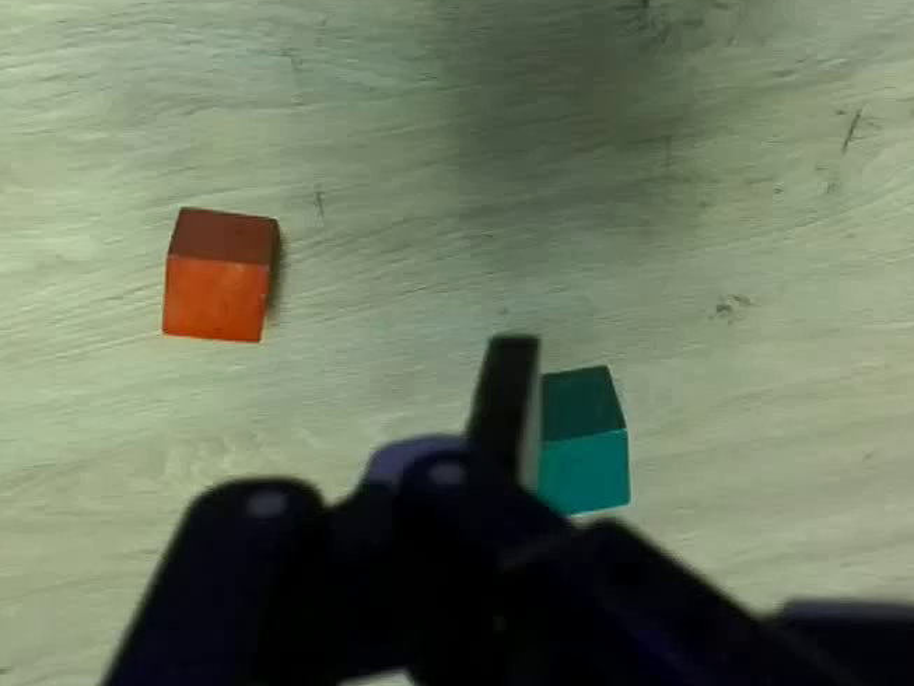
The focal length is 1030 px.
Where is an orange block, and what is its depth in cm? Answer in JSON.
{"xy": [219, 275], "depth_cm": 42.0}
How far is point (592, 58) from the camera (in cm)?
42.4
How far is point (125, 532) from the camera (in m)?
0.505
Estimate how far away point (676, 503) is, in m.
0.577
